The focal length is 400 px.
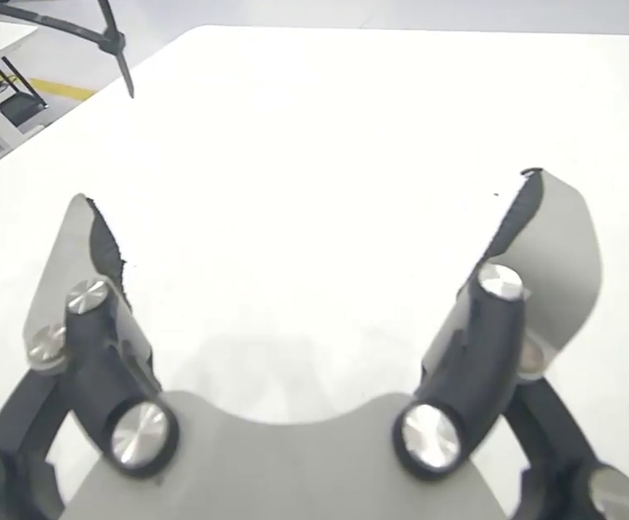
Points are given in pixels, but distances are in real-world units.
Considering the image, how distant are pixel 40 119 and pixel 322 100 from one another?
230.5 centimetres

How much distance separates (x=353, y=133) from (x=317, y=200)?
81mm

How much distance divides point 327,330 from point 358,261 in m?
0.050

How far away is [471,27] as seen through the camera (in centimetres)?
145.7

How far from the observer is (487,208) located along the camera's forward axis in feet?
0.853

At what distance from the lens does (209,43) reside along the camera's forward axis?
1.698 feet

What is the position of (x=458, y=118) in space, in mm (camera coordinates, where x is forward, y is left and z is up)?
(310, -125, 122)

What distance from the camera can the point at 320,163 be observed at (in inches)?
12.57

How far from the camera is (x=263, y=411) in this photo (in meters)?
0.226

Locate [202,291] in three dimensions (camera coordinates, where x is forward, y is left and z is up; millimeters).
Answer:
(277, 79, -19)

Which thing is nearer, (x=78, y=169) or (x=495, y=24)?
(x=78, y=169)

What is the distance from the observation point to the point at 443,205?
10.57 inches

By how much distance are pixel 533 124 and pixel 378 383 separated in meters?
0.228

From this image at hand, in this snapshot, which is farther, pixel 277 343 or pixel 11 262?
pixel 11 262

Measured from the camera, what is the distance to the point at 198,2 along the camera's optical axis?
2.295 metres

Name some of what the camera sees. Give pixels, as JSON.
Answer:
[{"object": "thin black zip tie", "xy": [41, 20]}]

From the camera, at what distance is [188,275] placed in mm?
288

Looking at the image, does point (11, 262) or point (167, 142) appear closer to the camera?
point (11, 262)
